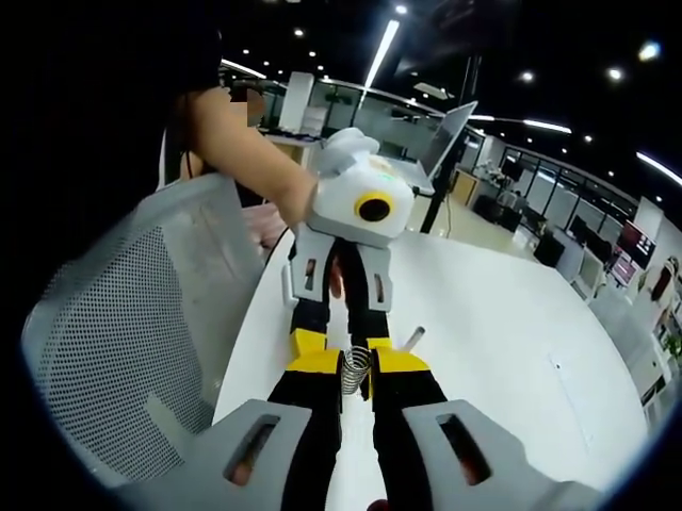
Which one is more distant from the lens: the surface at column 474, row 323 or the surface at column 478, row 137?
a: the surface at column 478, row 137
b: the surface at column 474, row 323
a

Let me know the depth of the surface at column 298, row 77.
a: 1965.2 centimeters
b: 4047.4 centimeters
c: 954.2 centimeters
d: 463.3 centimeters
d

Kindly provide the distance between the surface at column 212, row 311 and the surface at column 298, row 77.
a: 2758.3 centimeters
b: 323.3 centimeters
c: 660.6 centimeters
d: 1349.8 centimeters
c

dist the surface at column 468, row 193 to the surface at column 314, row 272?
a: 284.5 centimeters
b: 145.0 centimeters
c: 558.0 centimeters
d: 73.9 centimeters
c

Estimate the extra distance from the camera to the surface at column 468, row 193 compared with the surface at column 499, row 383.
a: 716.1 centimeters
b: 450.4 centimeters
b

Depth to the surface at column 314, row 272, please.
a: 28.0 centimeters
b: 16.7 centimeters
b

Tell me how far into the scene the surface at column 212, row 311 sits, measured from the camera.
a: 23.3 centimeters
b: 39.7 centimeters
a

